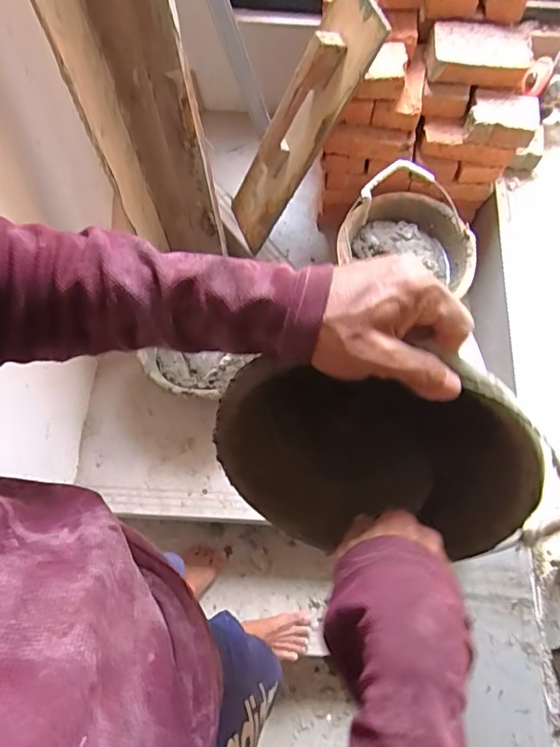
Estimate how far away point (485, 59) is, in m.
0.862
